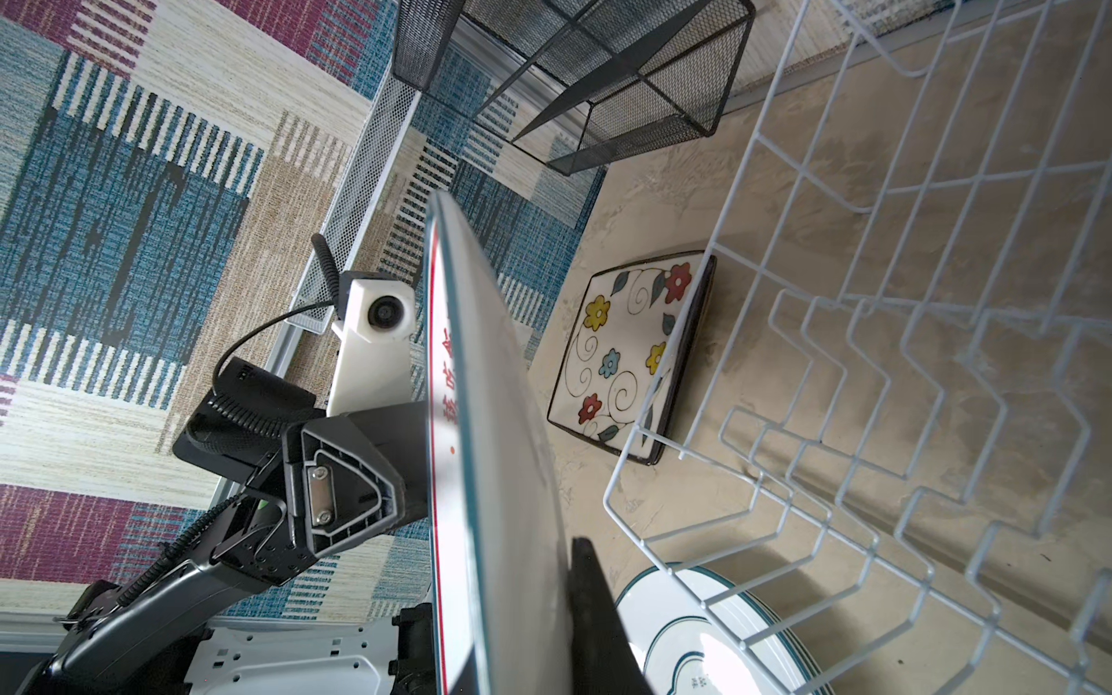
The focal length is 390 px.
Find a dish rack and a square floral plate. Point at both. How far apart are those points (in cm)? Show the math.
Dish rack: at (994, 305), depth ≈ 23.7 cm
Square floral plate: at (635, 295), depth ≈ 48.2 cm
Difference across the image ≈ 16.9 cm
Depth difference = 48.2 − 23.7 = 24.5 cm
Distance = √(difference across the image² + depth difference²) = √(16.9² + 24.5²) = 29.8 cm
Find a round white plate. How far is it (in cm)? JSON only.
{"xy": [689, 659], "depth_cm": 30.3}
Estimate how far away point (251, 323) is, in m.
0.614
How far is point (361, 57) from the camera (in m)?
0.610
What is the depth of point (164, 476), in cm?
60.3
